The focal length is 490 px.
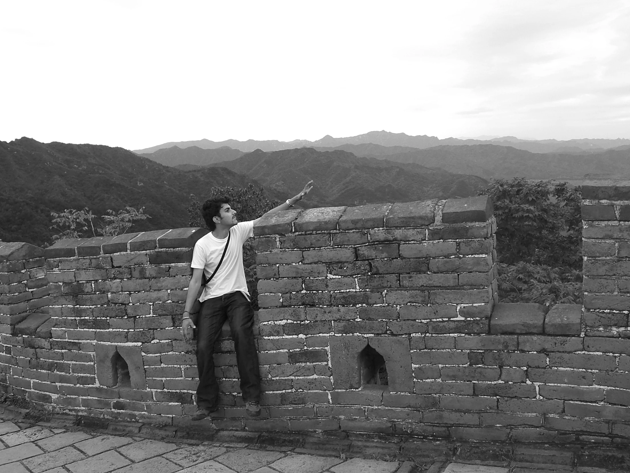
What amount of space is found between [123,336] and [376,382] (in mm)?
1902

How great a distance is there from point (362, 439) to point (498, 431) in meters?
0.81

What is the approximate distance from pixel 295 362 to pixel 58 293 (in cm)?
203

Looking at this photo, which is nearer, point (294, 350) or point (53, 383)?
point (294, 350)

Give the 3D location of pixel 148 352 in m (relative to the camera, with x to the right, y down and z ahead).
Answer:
(-1.23, 0.85, 3.60)

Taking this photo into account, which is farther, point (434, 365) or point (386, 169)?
point (386, 169)

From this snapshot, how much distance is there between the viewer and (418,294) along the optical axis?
292cm

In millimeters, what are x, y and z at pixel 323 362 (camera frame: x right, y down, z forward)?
(55, 815, 3172)

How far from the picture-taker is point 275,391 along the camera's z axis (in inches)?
130

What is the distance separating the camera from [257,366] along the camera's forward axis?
3.29 meters

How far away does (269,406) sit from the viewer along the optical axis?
3340 millimetres

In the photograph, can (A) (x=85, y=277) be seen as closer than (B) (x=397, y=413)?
No

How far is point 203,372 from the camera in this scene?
3331 mm

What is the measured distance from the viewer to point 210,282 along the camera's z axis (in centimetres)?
335

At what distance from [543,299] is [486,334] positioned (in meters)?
8.93

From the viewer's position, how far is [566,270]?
1657 cm

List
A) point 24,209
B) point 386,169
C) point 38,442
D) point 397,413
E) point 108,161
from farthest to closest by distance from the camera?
point 386,169 > point 108,161 > point 24,209 > point 38,442 > point 397,413

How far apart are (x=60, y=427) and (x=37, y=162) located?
171 ft

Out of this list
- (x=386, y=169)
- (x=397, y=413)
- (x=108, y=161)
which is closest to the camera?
(x=397, y=413)

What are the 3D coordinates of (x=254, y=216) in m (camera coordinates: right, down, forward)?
(-3.31, -1.08, 26.93)

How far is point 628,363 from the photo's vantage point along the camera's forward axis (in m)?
2.58

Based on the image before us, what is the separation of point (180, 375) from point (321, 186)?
6668 cm

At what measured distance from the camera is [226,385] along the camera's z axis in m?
3.45
